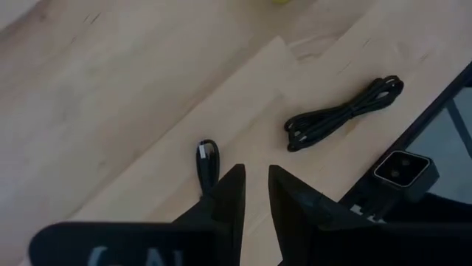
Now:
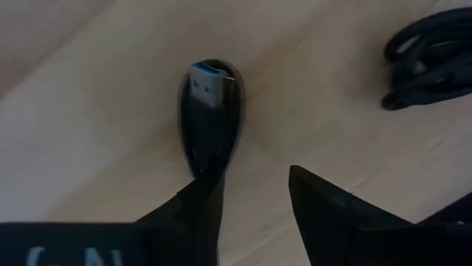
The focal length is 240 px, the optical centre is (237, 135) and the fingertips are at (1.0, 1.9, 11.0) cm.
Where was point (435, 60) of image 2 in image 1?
[302, 130]
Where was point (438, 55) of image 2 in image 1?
[302, 128]
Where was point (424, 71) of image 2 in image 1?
[298, 134]
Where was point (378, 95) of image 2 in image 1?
[284, 146]
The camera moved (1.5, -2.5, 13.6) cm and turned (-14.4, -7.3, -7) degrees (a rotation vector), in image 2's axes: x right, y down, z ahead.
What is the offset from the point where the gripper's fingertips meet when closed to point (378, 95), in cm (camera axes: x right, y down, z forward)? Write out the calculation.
Same point in image 1: (284, 146)
Lens distortion: small
Corrected for the turn = (284, 146) rotated by (14.4, 7.3, 7) degrees = (320, 92)
Parallax in x = 320 - 378 = -58 px
Pixels from centre = 320 - 237 = 83 px
Depth = (focal length · move right - pixels from centre · move ahead) / parallax = (240 · 1.5 - 83 · 13.6) / (-58) = (360 - 1128.8) / (-58) = -768.8 / (-58) = 13.3 cm
Right of the camera = (x - centre x) · depth / focal length = (378 - 237) · 13.3 / 240 = 7.8 cm
Down from the camera = (y - centre y) · depth / focal length = (95 - 135) · 13.3 / 240 = -2.2 cm
From the fingertips = (right, down, depth) - fingertips = (7.8, -2.2, 13.3) - (1.0, 1.9, 11.0) = (6.8, -4.1, 2.3) cm
Between the fingers? no
